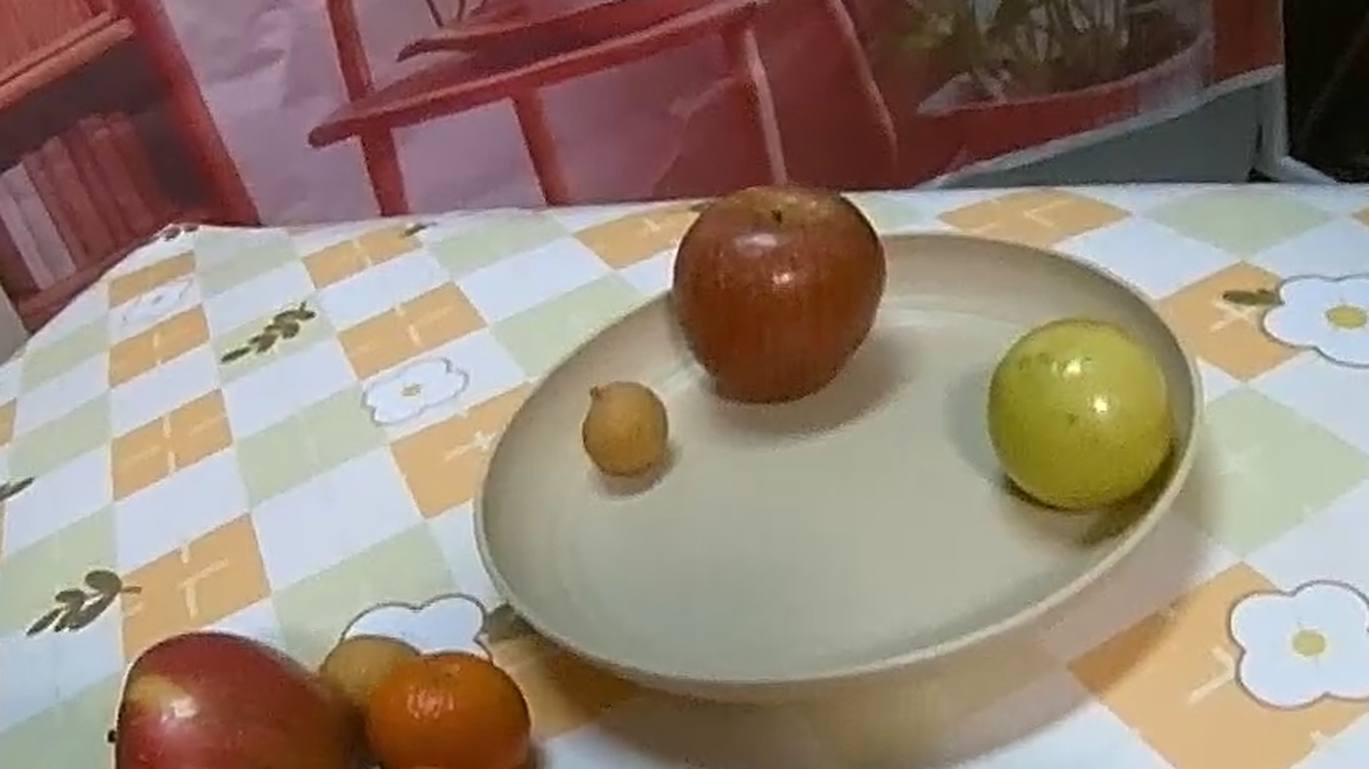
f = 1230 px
A caption banner slides in from one edge of the photo. From which edge, bottom or top, must it come to cover the yellow-green round fruit located at column 1080, row 424 before the red apple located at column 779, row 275?
bottom
In image pixels, stepping by dx = x of the yellow-green round fruit located at column 1080, row 424 minus x of the red apple moves you which way, left or right?
right
Which direction, as seen by the camera, would carry the red apple toward the yellow-green round fruit located at column 1080, row 424 rather than away from it: left or right?
right
